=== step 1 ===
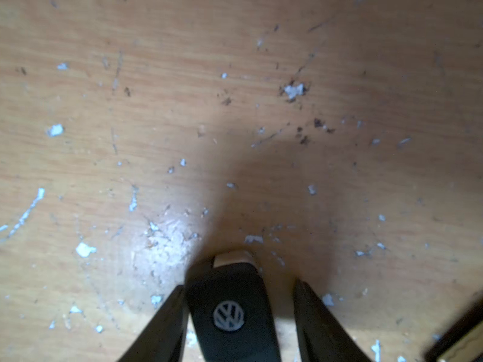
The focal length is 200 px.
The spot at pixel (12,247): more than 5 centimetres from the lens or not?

yes

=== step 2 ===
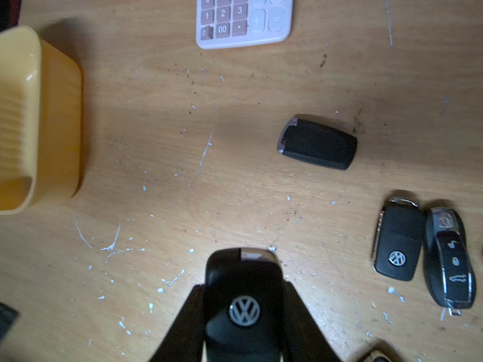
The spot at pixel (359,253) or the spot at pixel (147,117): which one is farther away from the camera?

spot at pixel (147,117)

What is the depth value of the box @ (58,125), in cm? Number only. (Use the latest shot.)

27.6

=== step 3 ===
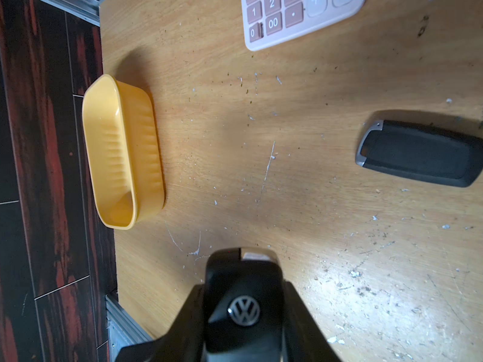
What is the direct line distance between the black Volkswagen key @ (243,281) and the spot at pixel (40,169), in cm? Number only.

60.2

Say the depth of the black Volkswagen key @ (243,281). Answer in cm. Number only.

7.4

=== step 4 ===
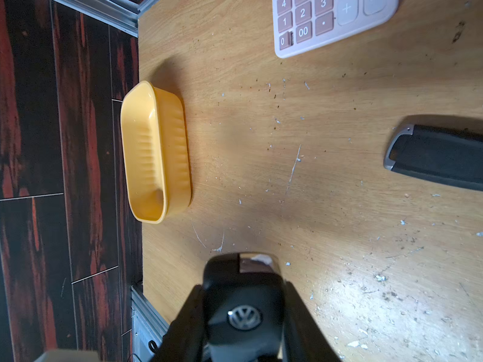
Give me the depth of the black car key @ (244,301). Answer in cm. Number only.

7.5

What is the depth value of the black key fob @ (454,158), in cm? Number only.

15.4

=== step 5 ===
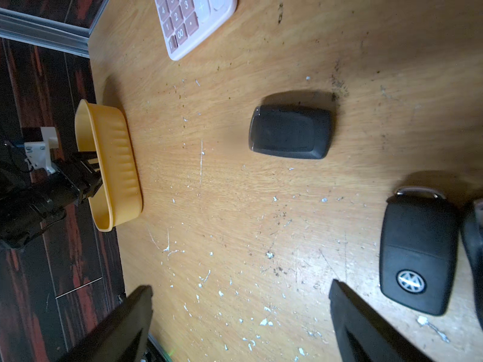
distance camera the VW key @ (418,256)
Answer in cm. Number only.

11.6

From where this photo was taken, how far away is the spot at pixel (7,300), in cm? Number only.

48.5

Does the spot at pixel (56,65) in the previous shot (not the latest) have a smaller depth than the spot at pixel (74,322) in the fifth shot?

yes

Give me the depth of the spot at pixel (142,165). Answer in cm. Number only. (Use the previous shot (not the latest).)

45.2

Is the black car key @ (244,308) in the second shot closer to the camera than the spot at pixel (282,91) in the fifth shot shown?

yes

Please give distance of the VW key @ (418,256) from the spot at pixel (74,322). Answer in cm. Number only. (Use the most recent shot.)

83.6

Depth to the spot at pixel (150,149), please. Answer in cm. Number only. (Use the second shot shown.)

28.5

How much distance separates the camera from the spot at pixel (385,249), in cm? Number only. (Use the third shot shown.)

18.8

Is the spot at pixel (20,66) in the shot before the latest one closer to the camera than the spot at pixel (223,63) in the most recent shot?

no

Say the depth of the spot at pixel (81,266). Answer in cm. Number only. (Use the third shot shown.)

54.7

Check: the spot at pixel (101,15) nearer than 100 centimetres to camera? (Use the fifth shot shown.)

yes

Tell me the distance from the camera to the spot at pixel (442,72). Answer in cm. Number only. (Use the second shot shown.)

19.8

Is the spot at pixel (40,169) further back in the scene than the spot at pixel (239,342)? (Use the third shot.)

yes

